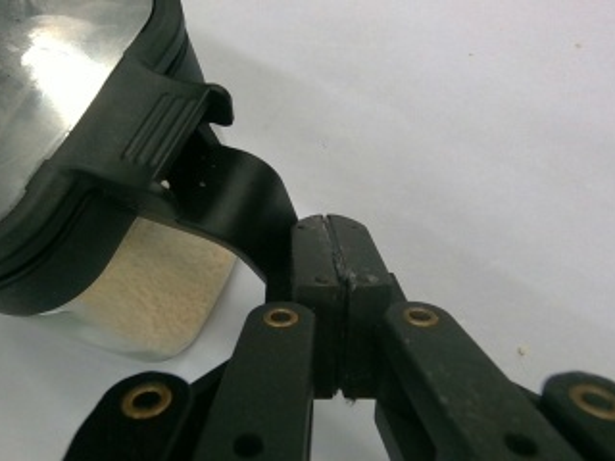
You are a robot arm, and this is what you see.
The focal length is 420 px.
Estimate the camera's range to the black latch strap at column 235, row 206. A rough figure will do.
Roughly 7 centimetres.

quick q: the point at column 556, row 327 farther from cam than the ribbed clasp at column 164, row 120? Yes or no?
yes

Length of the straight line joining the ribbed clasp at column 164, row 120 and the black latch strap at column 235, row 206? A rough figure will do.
approx 2 centimetres

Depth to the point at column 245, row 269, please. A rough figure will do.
Estimated at 15 centimetres.

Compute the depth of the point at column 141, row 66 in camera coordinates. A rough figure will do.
7 centimetres.

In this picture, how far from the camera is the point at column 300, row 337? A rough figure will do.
It's 6 centimetres away.

